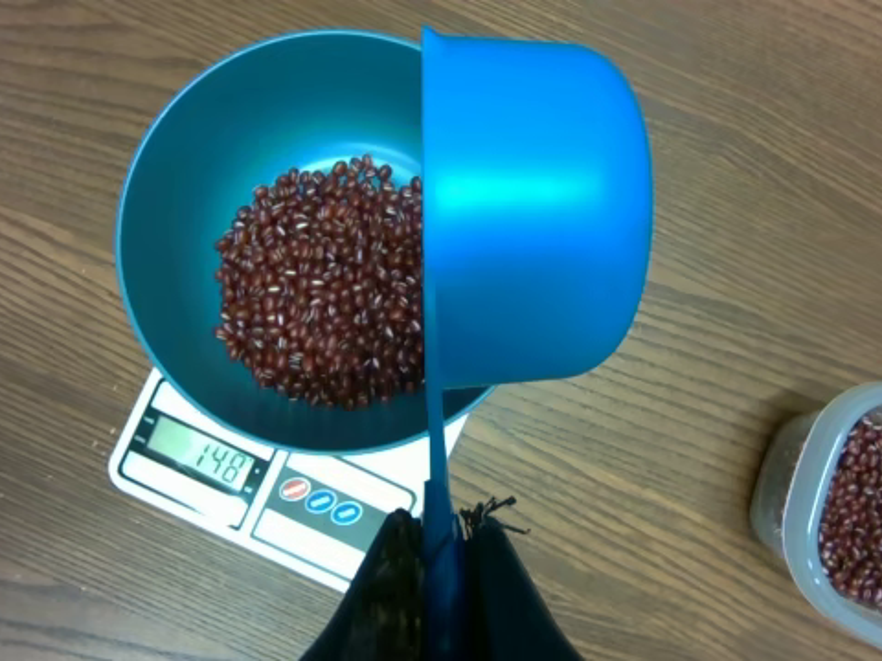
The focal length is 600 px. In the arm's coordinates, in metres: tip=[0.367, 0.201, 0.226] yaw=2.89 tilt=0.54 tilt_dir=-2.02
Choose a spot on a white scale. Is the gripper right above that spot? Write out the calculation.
White scale: at (300, 505)
Where the gripper would land: (458, 546)
Gap right in the picture ≈ -0.057 m
Gap up in the picture ≈ -0.035 m (measured parallel to the ground, though from here the point appears above the landing spot)
Picture right, in the arm's axes = (cos(yaw), sin(yaw)) = (cos(2.89), sin(2.89)) = (-0.969, 0.249)
Picture up, in the arm's axes = (-sin(yaw), cos(yaw)) = (-0.249, -0.969)
Move = gap right × picture right + gap up × picture up = -0.057 × (-0.969, 0.249) + (-0.035) × (-0.249, -0.969) = (0.064, 0.020) m
Target = tip + move = (0.367, 0.201) + (0.064, 0.020) = (0.431, 0.221) m
Distance to move = √(0.064² + 0.020²) = 0.067 m
Lined up (within 0.02 m)? 0.067 ≥ 0.02, so no
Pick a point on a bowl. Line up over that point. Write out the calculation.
Bowl: at (304, 101)
Where the gripper would land: (458, 546)
Gap right in the picture ≈ -0.053 m
Gap up in the picture ≈ 0.151 m
Picture right, in the arm's axes = (cos(yaw), sin(yaw)) = (cos(2.89), sin(2.89)) = (-0.969, 0.249)
Picture up, in the arm's axes = (-sin(yaw), cos(yaw)) = (-0.249, -0.969)
Move = gap right × picture right + gap up × picture up = -0.053 × (-0.969, 0.249) + 0.151 × (-0.249, -0.969) = (0.014, -0.160) m
Target = tip + move = (0.367, 0.201) + (0.014, -0.160) = (0.381, 0.041) m
Distance to move = √(0.014² + (-0.160)²) = 0.161 m
Lined up before the move (within 0.02 m)? 0.161 ≥ 0.02, so no
